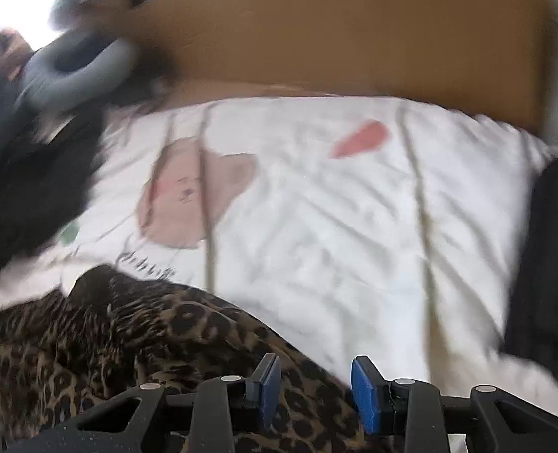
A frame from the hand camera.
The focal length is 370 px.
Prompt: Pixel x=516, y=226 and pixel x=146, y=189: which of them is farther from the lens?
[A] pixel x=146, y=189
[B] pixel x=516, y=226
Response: A

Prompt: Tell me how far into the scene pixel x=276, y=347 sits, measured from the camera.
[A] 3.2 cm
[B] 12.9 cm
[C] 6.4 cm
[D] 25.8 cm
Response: D

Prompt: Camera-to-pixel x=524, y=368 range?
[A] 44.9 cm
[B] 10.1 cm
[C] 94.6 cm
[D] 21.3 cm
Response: D

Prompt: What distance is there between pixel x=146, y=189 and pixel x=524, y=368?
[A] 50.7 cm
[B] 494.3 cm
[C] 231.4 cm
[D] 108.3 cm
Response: A

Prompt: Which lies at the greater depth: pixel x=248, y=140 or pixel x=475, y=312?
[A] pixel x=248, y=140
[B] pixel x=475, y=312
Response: A

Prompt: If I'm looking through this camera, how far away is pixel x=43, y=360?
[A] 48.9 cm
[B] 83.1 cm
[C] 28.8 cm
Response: C

